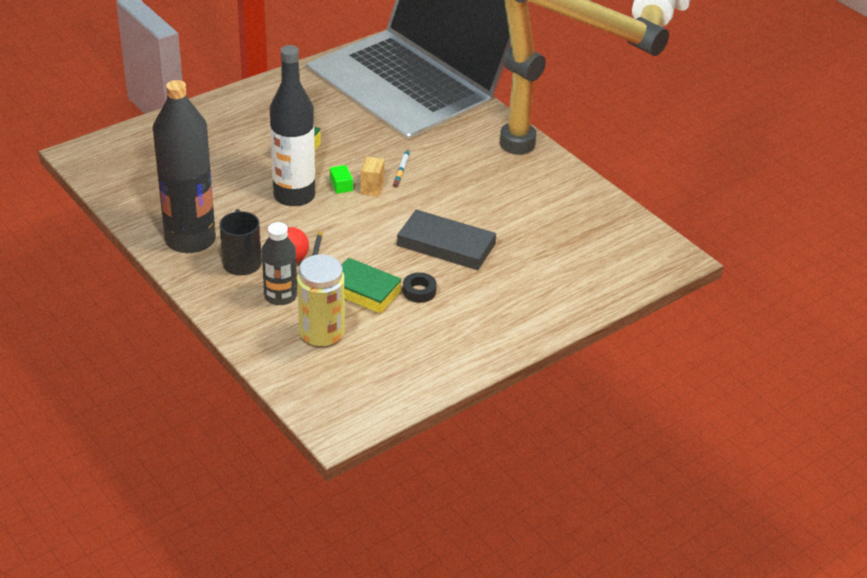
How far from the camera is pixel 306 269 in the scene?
2241 millimetres

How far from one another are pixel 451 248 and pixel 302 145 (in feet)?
1.038

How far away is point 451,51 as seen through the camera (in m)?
2.917

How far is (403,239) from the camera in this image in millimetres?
2497

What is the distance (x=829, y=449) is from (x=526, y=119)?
3.924 feet

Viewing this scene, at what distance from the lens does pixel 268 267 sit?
233.6cm

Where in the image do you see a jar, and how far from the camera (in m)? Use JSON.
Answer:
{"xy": [321, 300], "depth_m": 2.242}

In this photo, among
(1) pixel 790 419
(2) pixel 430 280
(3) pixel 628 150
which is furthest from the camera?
(3) pixel 628 150

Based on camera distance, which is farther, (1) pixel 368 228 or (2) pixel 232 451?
(2) pixel 232 451

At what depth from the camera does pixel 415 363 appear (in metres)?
2.291

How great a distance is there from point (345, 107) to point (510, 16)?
1.468ft

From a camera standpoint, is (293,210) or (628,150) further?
(628,150)

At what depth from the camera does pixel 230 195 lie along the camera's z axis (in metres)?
2.604

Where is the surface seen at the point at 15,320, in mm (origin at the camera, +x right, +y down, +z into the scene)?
(-1032, 77, 3571)

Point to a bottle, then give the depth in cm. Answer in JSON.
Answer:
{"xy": [292, 135], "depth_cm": 248.7}

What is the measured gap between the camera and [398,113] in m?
2.802

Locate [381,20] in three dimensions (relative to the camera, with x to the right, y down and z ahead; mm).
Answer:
(-170, -879, 4727)

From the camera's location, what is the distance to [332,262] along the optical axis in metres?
2.257

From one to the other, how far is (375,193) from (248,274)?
1.008 ft
